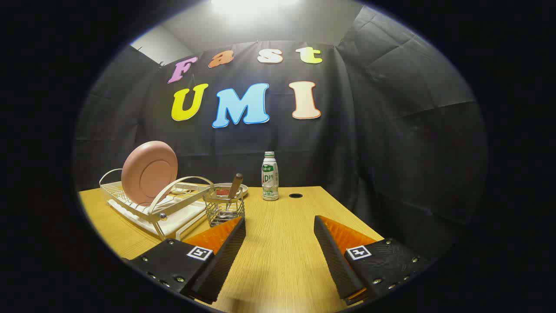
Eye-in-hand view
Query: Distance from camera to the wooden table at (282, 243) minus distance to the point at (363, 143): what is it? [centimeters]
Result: -45.1
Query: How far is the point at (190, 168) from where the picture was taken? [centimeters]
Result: 77.0
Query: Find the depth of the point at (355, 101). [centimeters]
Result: 70.5
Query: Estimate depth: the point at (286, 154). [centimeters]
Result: 77.2
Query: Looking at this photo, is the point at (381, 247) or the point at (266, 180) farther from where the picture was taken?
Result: point at (266, 180)
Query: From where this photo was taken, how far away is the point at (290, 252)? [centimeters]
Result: 19.6
